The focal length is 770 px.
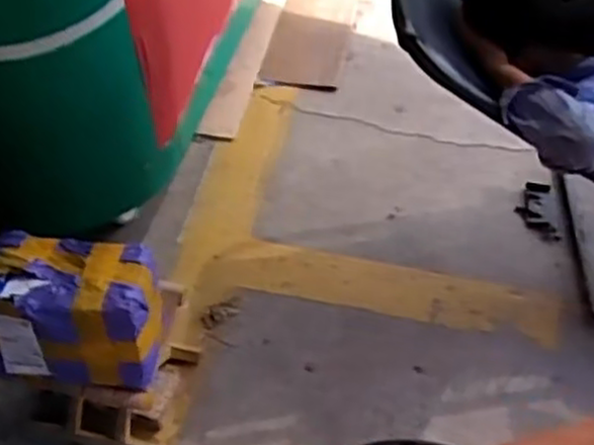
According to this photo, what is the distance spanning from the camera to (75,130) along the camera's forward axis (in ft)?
4.53

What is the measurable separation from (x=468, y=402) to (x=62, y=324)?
0.78 m

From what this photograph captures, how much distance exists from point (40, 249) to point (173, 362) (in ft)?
1.31

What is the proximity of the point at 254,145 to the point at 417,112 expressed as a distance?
1.388ft

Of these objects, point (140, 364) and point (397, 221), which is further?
point (397, 221)

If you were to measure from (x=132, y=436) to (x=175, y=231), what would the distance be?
50.1 cm

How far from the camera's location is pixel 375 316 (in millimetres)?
1574

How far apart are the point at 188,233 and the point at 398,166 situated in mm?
522

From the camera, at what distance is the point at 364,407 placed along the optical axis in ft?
4.79

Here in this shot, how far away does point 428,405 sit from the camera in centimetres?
146.7

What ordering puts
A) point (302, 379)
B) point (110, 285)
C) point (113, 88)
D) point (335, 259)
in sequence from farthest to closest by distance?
1. point (335, 259)
2. point (302, 379)
3. point (113, 88)
4. point (110, 285)

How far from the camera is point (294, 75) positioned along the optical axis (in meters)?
2.02

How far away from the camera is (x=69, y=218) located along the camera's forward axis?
151.1 cm

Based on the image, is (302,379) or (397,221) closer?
(302,379)

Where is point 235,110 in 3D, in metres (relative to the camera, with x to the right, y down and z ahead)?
(-0.158, -0.287, 1.966)

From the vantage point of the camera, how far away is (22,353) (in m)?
1.18

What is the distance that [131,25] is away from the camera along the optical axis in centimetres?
130.7

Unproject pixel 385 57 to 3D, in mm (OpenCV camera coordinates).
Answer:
(236, -444, 2075)

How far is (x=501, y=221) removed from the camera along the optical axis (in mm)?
1723

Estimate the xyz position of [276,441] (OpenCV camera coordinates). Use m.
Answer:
(-0.037, 0.400, 1.405)

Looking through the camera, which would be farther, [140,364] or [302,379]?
[302,379]

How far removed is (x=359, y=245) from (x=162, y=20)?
2.088ft

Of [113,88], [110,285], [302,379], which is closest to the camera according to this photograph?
[110,285]
